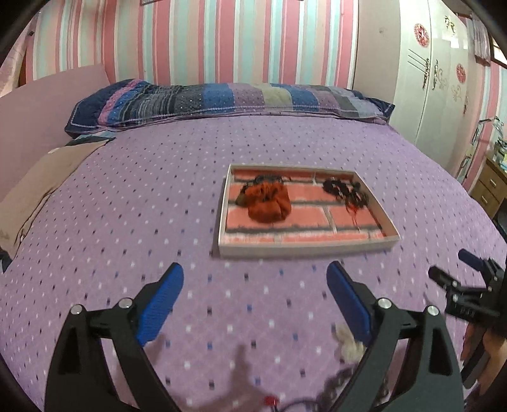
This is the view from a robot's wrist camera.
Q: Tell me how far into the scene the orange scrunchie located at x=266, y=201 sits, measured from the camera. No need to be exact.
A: 36 centimeters
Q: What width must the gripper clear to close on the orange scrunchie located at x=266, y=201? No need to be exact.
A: 8 centimeters
